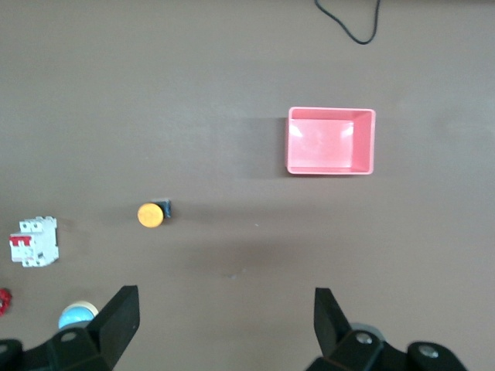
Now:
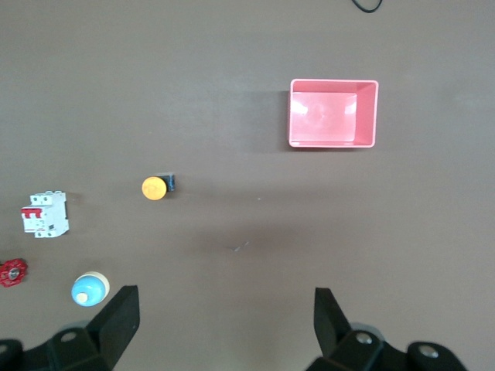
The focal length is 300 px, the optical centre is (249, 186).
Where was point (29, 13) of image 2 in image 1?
[28, 39]
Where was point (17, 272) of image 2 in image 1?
[0, 303]
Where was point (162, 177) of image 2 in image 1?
[158, 203]
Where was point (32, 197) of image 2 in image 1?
[22, 224]
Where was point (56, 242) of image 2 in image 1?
[45, 271]
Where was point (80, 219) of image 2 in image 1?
[71, 247]
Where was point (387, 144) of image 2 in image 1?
[384, 170]
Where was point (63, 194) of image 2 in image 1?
[54, 220]
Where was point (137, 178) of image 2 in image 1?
[132, 204]
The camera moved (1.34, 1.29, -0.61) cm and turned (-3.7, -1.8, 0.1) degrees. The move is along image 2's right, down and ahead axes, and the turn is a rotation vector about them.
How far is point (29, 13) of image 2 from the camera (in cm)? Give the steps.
Same point in image 1: (28, 39)
Lens distortion: small
Corrected for the turn = (28, 39) rotated by (3.7, 1.8, -0.1) degrees = (35, 18)
Shift in x = 35 - 29 = 6 px, too small to triangulate
Depth by eye ≈ 51.6 cm
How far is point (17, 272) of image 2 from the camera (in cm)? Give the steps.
Same point in image 1: (0, 303)
Lens distortion: small
Corrected for the turn = (0, 303) rotated by (3.7, 1.8, -0.1) degrees = (21, 279)
Shift in y = 279 - 272 = 7 px, too small to triangulate
Depth by eye ≈ 55.4 cm
